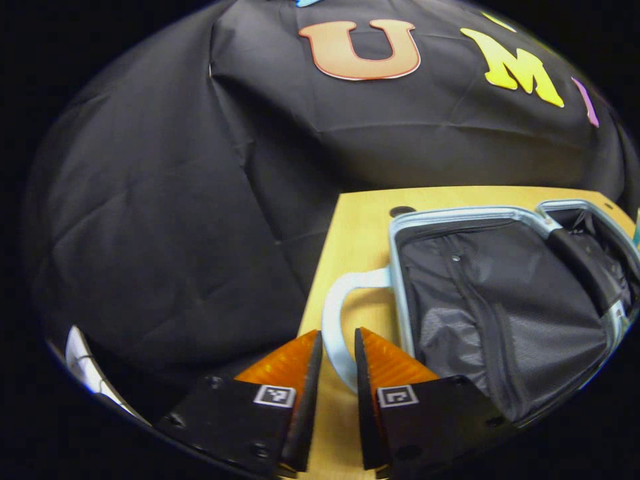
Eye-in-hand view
point (269, 181) vs the wooden table at (359, 233) nearer	wooden table at (359, 233)
lens-to-point (423, 142) distance (centimetres)	39.1
estimated depth of point (307, 326) (centimetres)	19.5
depth reading for point (315, 115) (centimetres)	40.5
